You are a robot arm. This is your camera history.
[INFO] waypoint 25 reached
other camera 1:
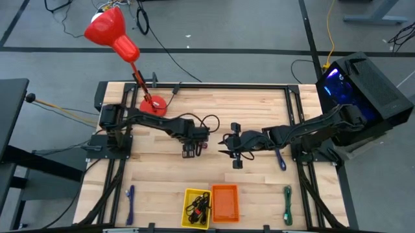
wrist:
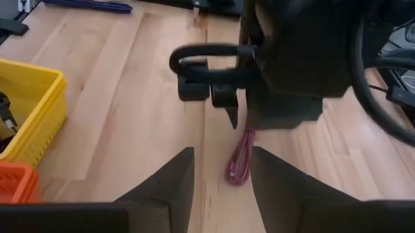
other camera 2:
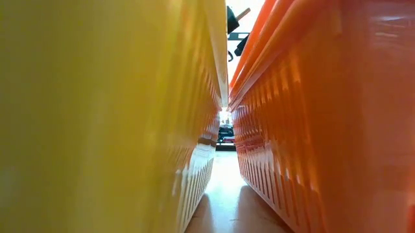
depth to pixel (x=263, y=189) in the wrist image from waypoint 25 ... 89 mm.
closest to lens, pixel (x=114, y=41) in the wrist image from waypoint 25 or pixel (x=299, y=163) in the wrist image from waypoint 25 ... Pixel (x=299, y=163) in the wrist image from waypoint 25.
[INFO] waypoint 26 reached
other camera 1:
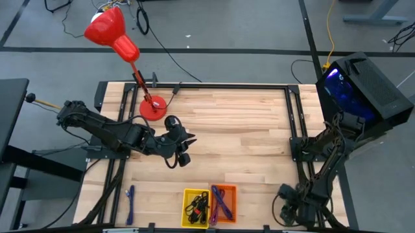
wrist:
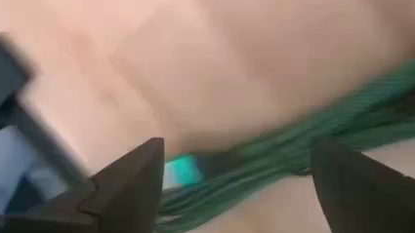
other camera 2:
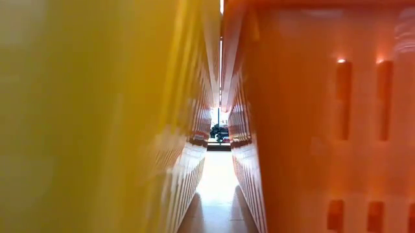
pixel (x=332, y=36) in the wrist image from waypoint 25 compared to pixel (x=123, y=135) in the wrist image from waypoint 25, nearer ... Pixel (x=332, y=36) in the wrist image from waypoint 25.
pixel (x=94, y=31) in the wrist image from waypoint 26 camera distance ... 137 mm.
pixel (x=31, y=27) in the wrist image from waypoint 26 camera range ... 144 mm.
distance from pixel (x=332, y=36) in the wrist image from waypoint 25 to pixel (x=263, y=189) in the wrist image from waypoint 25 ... 82 mm.
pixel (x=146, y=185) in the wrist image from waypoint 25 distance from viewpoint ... 65 mm.
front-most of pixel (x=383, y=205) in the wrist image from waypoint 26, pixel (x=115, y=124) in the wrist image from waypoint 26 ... Pixel (x=383, y=205) in the wrist image from waypoint 26.
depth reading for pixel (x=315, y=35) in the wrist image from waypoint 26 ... 115 mm.
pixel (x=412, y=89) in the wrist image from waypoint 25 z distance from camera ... 451 mm.
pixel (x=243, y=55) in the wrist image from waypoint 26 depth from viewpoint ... 124 mm.
